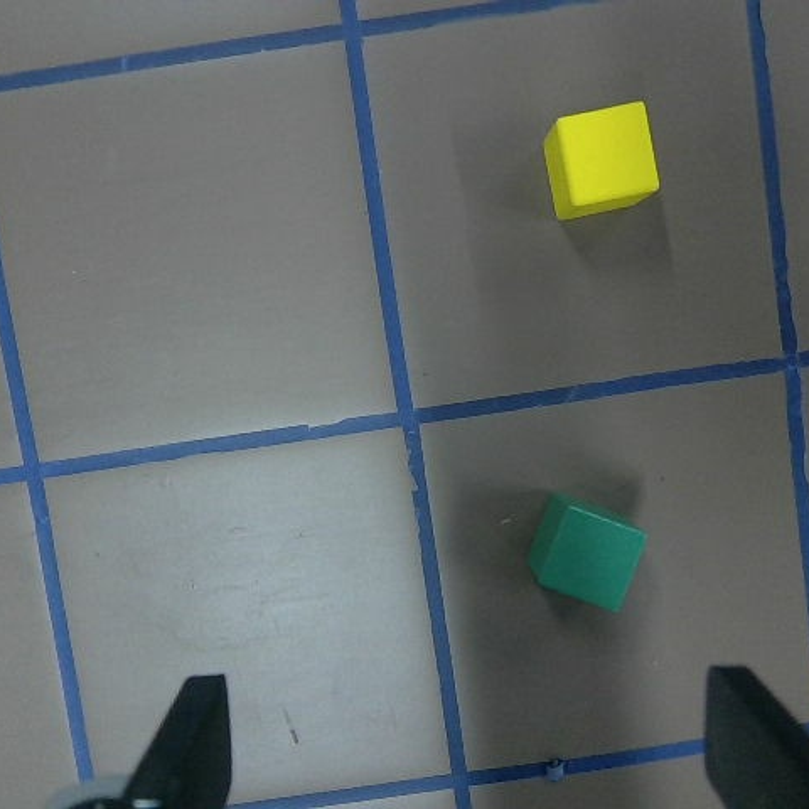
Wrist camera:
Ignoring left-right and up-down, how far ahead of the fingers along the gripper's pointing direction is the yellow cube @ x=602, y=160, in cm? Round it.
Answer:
Roughly 29 centimetres ahead of the tips.
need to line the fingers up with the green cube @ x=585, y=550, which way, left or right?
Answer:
My answer: right.
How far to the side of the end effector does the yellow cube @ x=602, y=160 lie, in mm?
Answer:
Close to 99 millimetres to the right.
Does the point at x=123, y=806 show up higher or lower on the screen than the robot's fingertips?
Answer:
The point at x=123, y=806 is lower in the 2D image.
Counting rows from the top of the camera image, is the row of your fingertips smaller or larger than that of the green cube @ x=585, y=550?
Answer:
The row number is larger for the fingertips.
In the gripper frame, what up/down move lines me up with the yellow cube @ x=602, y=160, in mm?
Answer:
It's 164 millimetres up in the gripper's frame.
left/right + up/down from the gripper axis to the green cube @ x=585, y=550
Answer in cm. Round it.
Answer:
It's 9 centimetres to the right and 5 centimetres down.
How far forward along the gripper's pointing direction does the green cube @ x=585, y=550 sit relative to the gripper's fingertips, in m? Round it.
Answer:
Around 0.28 metres forward.
